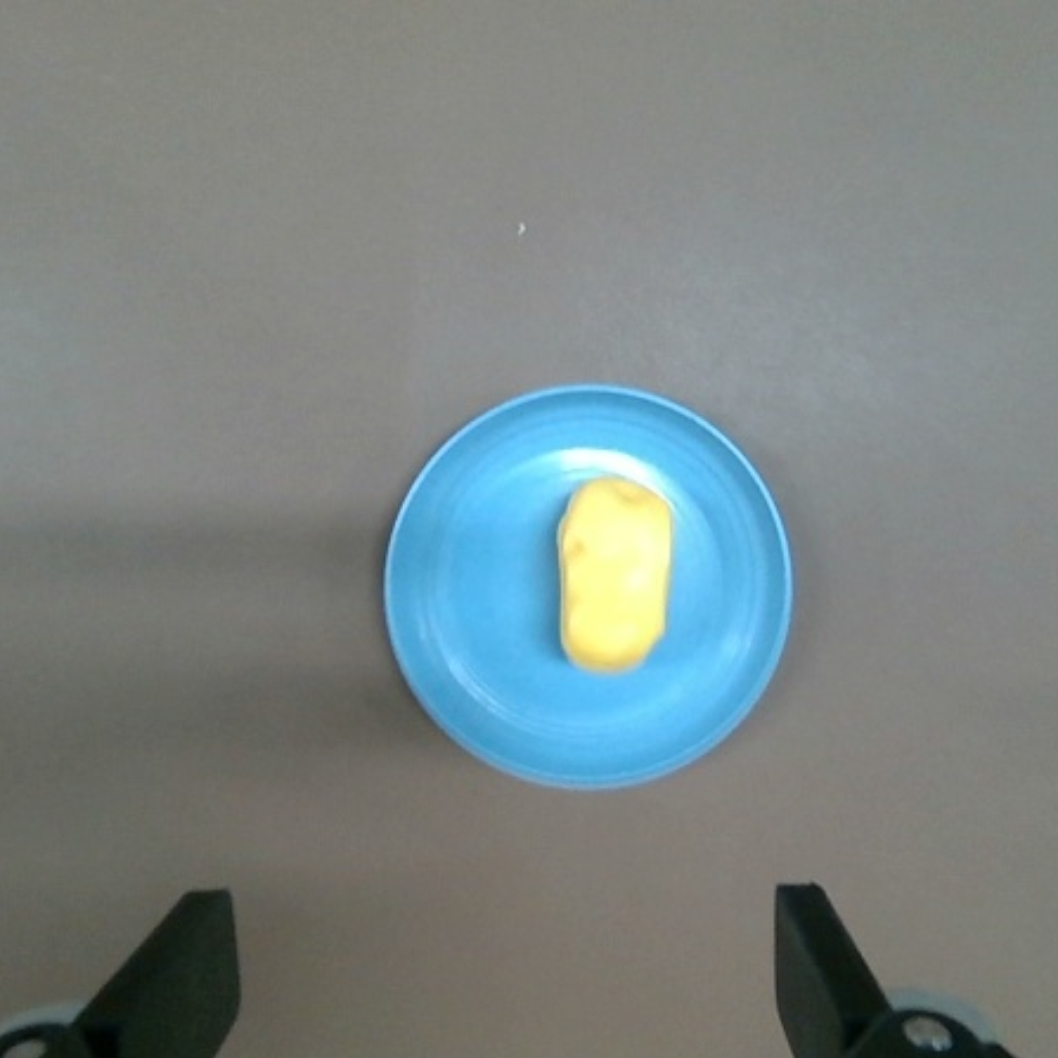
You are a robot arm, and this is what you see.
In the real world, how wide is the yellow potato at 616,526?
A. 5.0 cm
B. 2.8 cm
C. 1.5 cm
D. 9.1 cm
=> A
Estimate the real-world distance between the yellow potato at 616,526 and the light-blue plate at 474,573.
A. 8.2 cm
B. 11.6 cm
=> A
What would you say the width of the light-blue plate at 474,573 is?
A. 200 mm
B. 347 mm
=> A
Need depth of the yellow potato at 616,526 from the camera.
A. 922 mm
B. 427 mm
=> B
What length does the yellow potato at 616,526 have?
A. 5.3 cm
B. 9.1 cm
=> B
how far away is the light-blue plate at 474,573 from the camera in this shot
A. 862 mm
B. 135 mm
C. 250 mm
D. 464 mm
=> D
